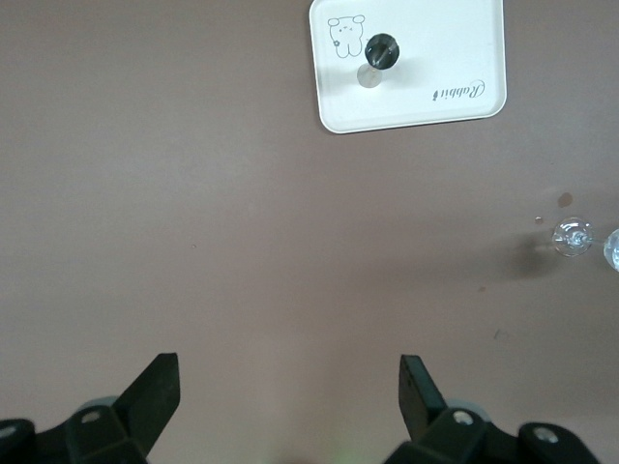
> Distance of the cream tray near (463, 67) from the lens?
Close to 61.2 centimetres.
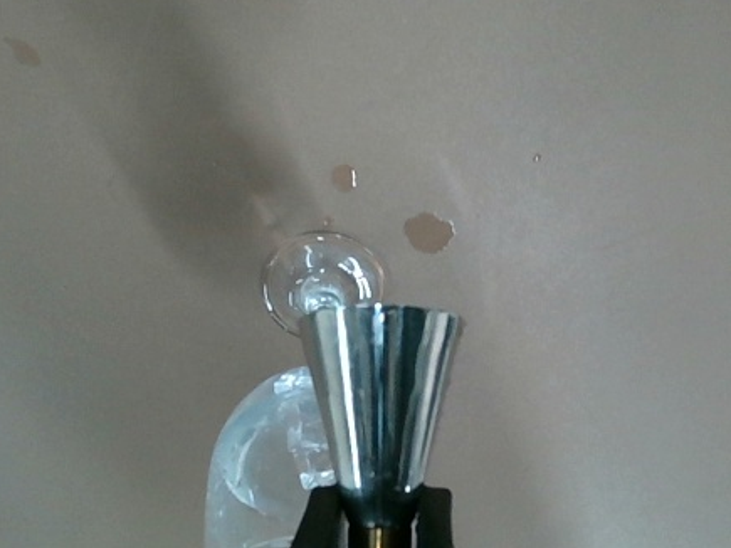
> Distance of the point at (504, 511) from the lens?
Close to 47.0 centimetres.
